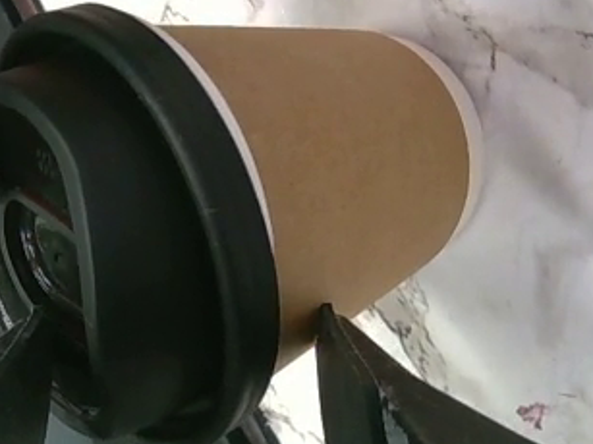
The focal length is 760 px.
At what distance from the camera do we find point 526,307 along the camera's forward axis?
194mm

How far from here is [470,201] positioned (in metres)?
0.19

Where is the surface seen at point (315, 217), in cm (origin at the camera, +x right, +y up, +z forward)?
(0.3, 0.1, 13.6)

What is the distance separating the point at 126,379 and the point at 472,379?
11.8cm

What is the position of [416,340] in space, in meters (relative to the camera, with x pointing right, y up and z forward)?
(0.034, -0.034, 0.223)

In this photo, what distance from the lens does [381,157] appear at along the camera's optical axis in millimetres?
154

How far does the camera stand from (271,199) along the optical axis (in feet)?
0.42

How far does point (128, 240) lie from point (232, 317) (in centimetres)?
2.1

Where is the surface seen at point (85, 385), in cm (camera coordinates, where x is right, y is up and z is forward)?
(-3.8, -3.0, 13.4)

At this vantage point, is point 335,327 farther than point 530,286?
No

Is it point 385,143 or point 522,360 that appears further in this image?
point 522,360

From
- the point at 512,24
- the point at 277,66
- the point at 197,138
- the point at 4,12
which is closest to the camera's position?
the point at 197,138

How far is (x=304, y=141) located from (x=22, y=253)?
6.2cm

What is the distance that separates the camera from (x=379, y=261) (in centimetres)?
15.7

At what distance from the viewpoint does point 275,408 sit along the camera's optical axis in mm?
281

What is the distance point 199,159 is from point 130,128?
13 millimetres

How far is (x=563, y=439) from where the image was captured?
0.638 ft

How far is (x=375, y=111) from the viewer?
0.518ft

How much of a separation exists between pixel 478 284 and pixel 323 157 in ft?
0.27

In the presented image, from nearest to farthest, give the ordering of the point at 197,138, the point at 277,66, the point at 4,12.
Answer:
the point at 197,138 → the point at 277,66 → the point at 4,12

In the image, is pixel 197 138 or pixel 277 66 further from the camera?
pixel 277 66

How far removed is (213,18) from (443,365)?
5.34 inches

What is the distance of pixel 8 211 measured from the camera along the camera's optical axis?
14.6 centimetres
